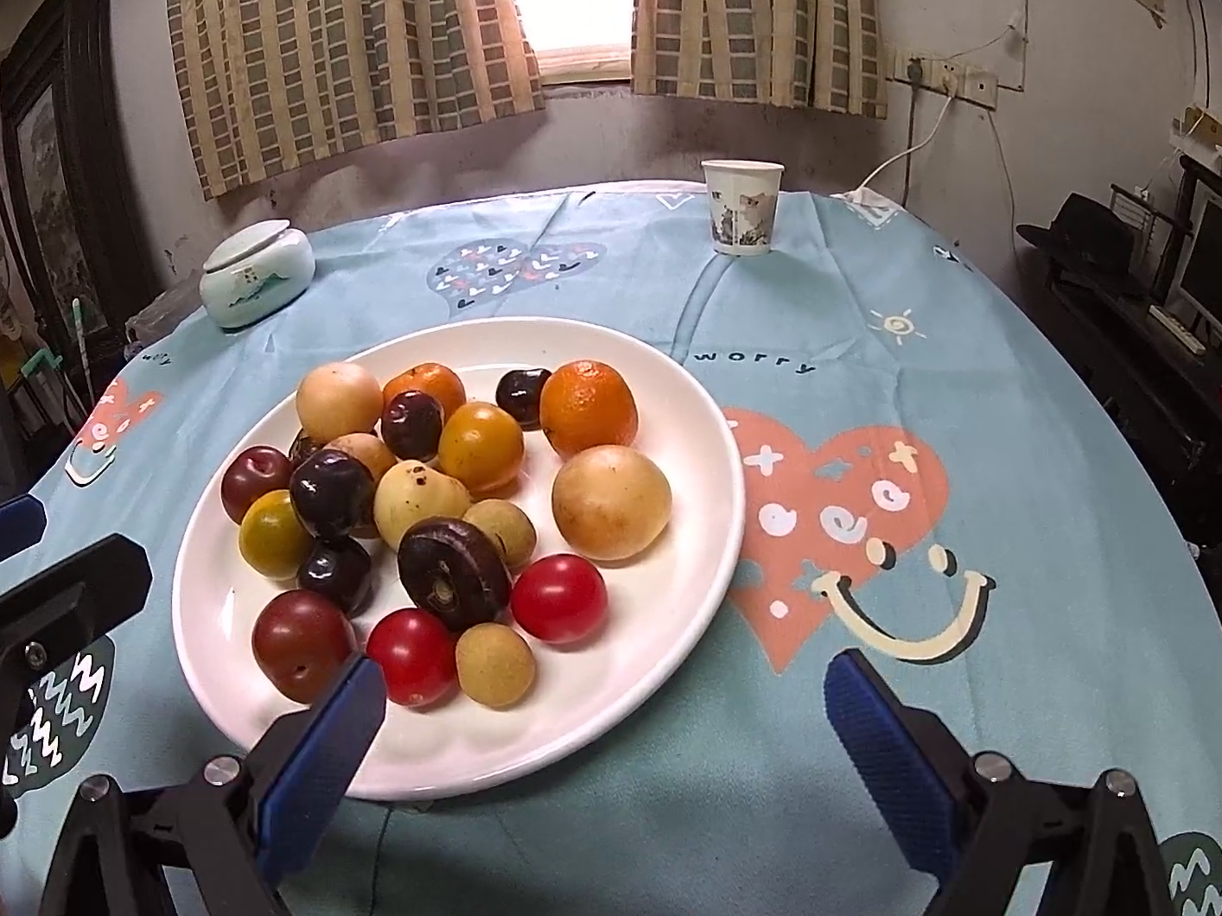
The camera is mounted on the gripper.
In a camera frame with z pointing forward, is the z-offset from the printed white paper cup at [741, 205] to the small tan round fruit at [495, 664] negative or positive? negative
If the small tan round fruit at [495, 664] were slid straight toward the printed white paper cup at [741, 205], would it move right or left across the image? right
